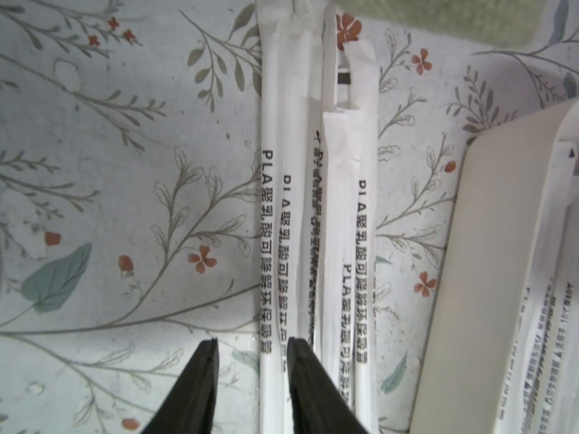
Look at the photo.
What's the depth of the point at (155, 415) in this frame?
Roughly 5.8 centimeters.
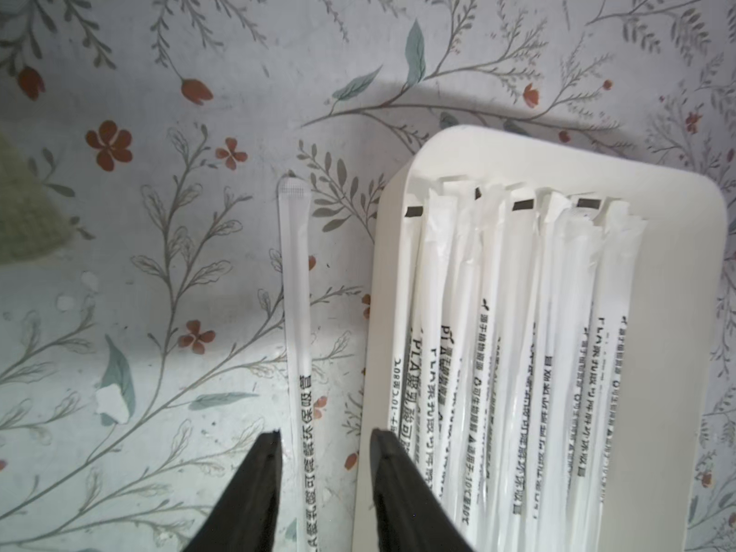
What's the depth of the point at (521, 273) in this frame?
Roughly 16.8 centimeters.
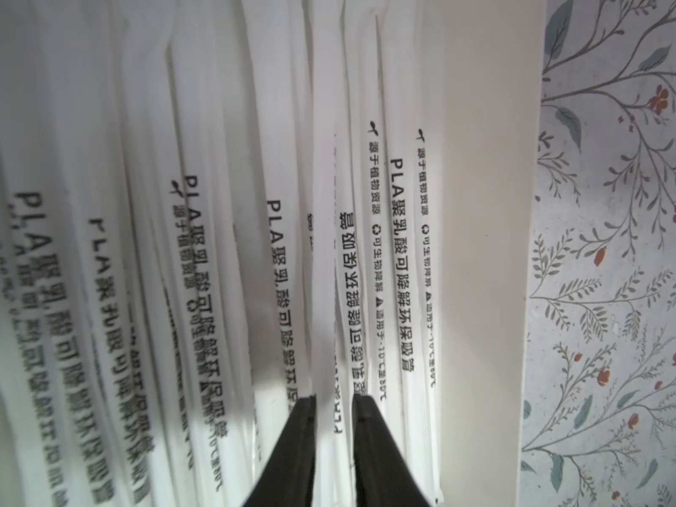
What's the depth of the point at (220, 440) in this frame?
Roughly 10.3 centimeters.
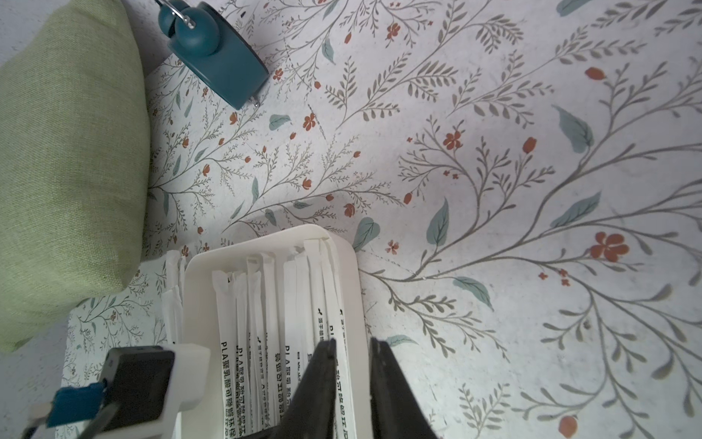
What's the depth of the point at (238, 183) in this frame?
Roughly 30.2 centimeters.
